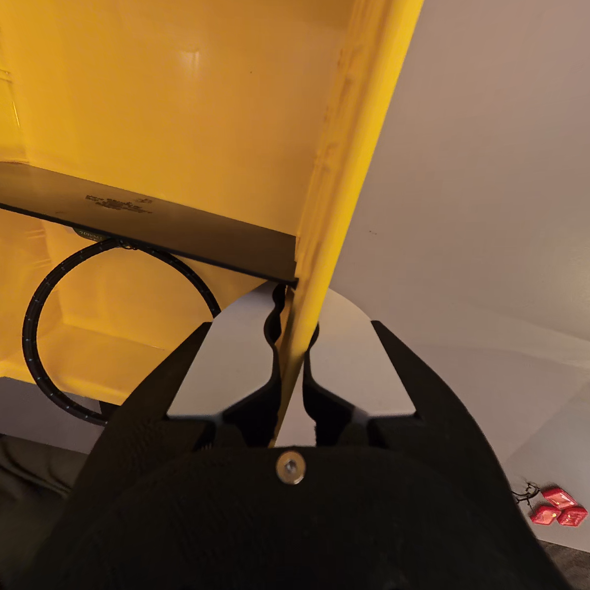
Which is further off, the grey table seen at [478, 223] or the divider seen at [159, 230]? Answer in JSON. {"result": "grey table"}
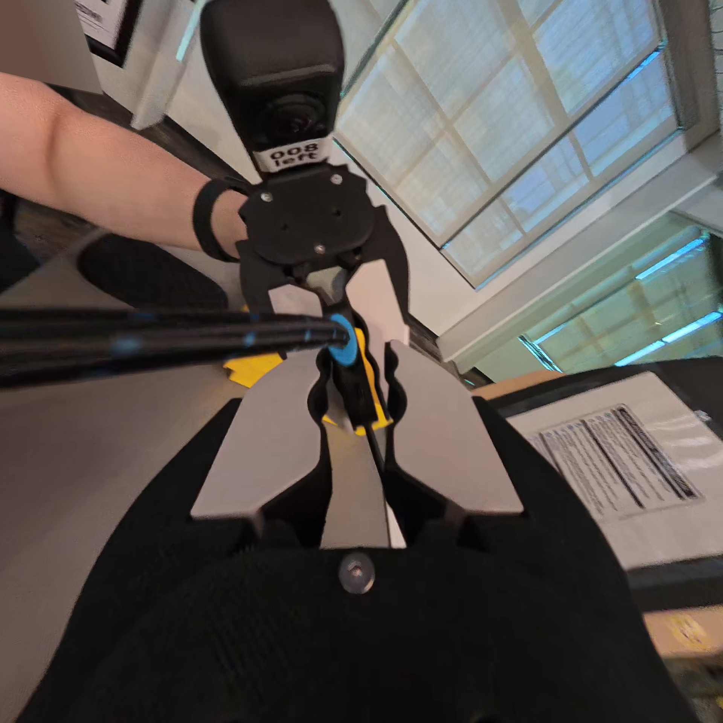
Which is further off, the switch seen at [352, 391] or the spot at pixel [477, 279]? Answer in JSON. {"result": "spot at pixel [477, 279]"}
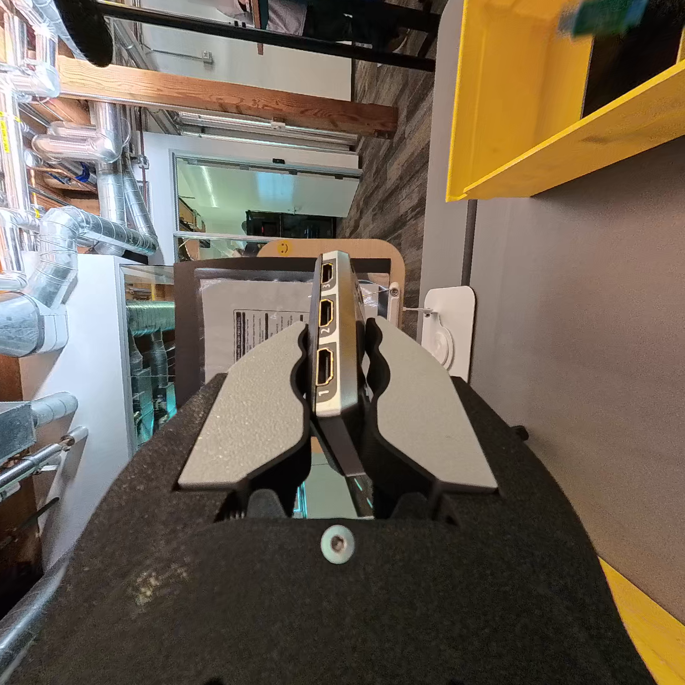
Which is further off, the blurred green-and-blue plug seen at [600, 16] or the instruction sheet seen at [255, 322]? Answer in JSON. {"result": "instruction sheet"}
